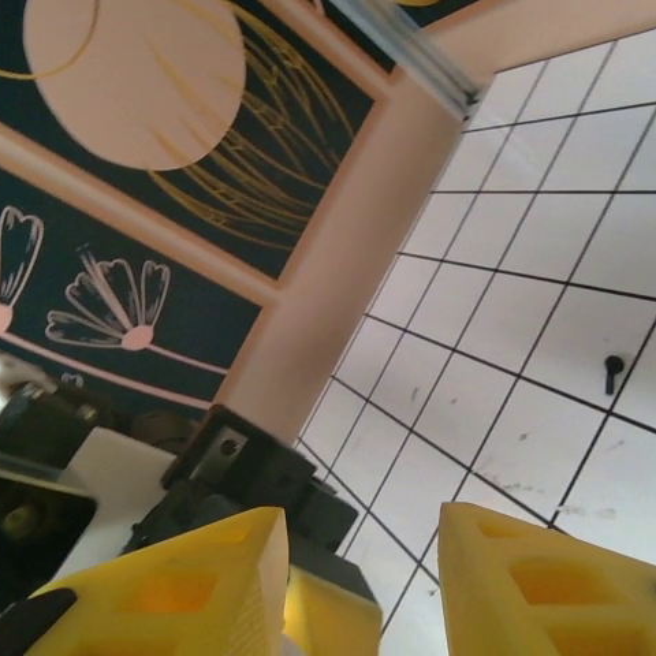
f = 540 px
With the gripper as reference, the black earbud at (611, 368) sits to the right.
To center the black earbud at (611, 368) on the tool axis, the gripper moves 0.207m to the right and 0.146m down.
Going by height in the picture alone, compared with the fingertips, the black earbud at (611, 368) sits higher.
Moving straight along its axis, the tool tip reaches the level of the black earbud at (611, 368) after 0.308m.
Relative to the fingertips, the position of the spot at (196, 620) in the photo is lower.
